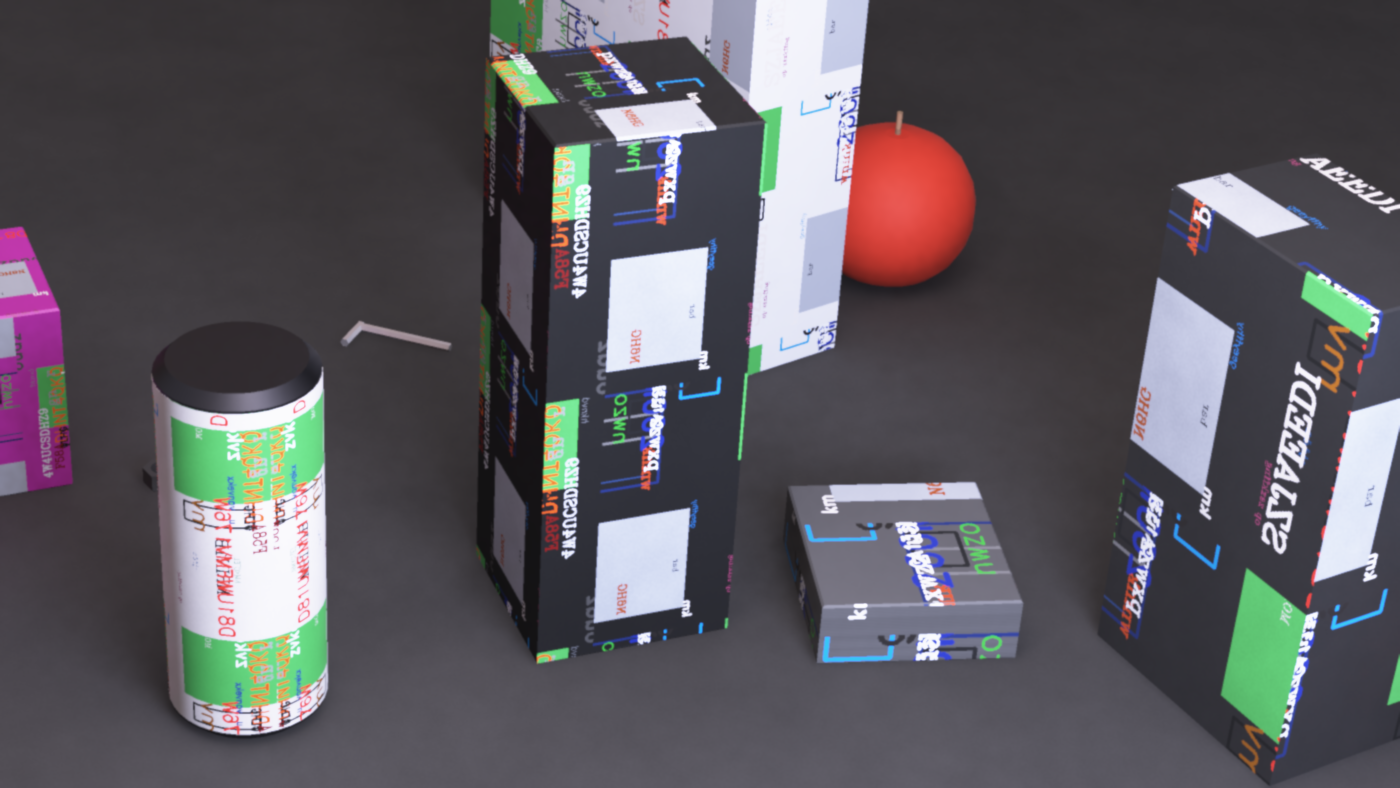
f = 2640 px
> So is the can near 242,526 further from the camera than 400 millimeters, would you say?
Yes.
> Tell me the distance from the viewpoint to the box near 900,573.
Depth: 940 millimeters.
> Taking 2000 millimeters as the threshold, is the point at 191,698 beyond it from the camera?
No.
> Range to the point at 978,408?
1091 millimeters, roughly.
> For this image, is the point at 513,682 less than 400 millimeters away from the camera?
No.
